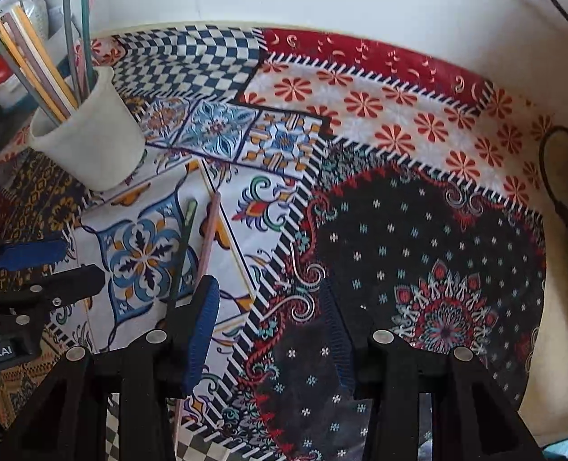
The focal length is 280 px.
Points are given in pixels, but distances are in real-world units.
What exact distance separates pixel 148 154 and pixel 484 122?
1.200 ft

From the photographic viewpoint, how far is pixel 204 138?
24.2cm

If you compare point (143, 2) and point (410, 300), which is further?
point (143, 2)

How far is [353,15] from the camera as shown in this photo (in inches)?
8.17

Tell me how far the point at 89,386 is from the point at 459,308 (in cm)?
23.1

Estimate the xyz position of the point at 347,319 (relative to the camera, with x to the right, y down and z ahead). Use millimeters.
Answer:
(22, 31, 90)

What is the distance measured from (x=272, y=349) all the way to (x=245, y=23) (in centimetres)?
32.3

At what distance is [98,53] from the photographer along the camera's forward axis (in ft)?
1.015

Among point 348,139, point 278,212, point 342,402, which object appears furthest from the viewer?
point 348,139

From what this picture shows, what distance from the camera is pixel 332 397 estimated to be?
167mm

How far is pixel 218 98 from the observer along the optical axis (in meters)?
0.263

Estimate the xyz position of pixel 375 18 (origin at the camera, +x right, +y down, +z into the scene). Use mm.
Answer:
(94, -204, 202)

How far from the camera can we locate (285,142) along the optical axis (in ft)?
0.781

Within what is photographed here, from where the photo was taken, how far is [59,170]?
0.812 feet

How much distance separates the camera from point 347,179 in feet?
0.733

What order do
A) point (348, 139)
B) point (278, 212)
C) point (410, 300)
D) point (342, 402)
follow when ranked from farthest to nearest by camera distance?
1. point (348, 139)
2. point (278, 212)
3. point (410, 300)
4. point (342, 402)

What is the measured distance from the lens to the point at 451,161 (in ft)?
0.740

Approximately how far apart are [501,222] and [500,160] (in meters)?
0.075

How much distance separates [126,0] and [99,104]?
0.245 m

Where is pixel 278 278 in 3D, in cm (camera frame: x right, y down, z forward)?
(-0.4, 3.4, 19.8)

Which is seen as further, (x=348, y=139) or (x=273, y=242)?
(x=348, y=139)

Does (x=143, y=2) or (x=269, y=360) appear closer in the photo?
(x=269, y=360)

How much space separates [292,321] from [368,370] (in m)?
0.119
